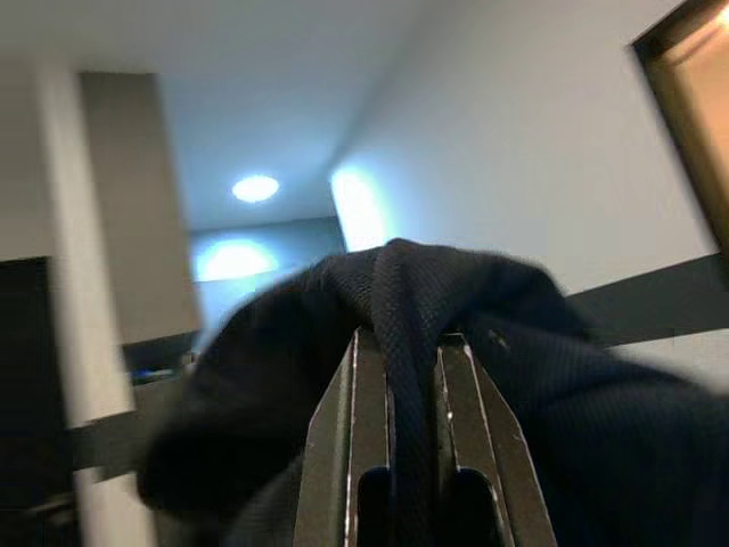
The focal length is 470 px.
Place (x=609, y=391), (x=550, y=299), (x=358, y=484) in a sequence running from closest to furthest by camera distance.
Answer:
(x=358, y=484)
(x=609, y=391)
(x=550, y=299)

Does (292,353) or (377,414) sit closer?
(377,414)

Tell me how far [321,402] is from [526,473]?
32mm

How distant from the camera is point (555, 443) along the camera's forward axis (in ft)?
0.28

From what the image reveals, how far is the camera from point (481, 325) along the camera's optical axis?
9.8 cm

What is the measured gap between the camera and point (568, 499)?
0.08m

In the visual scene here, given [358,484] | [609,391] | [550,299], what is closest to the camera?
[358,484]

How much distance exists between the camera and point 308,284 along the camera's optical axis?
112 mm

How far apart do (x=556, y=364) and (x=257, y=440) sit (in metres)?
0.07

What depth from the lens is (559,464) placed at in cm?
8.4

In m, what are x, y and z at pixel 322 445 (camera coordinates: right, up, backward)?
(-0.006, -0.025, -0.067)

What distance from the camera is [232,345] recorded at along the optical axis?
0.12m

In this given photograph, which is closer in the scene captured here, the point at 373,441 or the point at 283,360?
the point at 373,441

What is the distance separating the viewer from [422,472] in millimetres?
70

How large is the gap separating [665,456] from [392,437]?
0.05 m

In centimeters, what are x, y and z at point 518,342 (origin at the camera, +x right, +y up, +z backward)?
(3.1, -1.4, -9.5)

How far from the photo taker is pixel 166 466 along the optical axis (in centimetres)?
11.1

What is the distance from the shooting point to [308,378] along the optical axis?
4.47 inches

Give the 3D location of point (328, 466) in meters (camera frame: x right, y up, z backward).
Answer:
(-0.005, -0.027, -0.064)

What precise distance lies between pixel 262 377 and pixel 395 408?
0.05 metres

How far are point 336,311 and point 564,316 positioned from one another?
56 mm

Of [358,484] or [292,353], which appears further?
[292,353]
